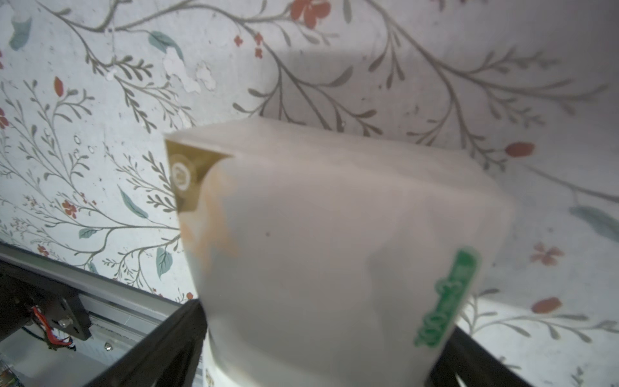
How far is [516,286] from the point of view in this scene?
3.83 inches

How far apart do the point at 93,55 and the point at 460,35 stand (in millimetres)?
181

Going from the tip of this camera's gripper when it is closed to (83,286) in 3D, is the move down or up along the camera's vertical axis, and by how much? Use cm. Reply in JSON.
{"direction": "down", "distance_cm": 4.2}

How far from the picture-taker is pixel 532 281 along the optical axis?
95 mm

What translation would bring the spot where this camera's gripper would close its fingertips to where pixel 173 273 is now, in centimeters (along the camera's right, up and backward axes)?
(-10.7, -1.2, -7.8)

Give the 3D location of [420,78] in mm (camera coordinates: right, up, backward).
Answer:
(43, 39, -82)

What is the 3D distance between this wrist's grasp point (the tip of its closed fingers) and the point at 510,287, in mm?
93

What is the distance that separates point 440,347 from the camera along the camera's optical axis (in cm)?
6.4

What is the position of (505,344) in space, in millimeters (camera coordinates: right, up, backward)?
(101, -73, -109)

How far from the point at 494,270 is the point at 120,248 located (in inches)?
10.10

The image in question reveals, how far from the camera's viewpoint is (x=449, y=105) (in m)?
0.08

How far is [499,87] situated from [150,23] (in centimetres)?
15.3

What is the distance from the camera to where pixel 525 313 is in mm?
101

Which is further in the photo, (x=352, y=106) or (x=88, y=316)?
(x=88, y=316)

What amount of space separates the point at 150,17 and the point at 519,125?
0.17m

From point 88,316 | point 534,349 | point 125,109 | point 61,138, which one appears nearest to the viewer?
point 534,349

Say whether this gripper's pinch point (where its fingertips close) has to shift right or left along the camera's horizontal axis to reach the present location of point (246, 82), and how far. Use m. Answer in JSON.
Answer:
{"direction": "left", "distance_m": 0.029}

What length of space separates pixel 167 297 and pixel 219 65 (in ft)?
0.60

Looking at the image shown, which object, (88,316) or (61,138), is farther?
(88,316)

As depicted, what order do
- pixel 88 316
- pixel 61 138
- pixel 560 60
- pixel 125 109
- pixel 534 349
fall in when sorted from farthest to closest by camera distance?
pixel 88 316
pixel 61 138
pixel 125 109
pixel 534 349
pixel 560 60

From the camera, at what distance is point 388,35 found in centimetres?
8.0

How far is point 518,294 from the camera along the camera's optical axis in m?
0.10

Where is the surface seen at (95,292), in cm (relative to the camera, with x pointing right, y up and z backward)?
(-21.5, -9.7, -21.9)

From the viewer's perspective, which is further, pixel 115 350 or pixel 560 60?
pixel 115 350

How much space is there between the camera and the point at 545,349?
10.4cm

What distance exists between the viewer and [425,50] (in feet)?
0.26

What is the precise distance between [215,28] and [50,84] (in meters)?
0.13
